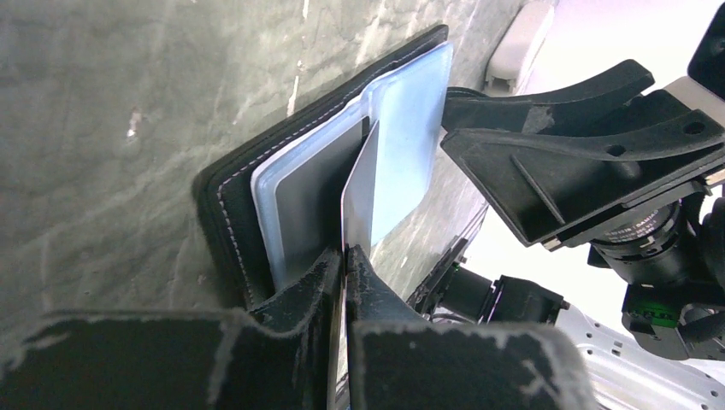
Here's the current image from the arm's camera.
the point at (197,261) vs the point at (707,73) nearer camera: the point at (197,261)
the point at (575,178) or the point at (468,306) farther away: the point at (468,306)
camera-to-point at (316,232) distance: 13.8 centimeters
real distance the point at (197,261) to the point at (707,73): 27.3 centimeters
